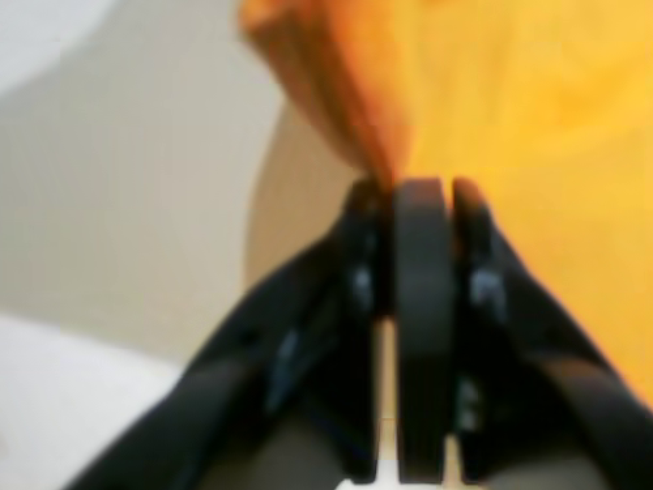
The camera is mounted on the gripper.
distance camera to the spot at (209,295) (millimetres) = 340
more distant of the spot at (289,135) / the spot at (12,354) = spot at (289,135)
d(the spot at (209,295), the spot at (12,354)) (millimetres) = 84
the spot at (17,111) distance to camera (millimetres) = 322
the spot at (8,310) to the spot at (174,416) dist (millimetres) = 261
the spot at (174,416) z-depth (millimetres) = 75
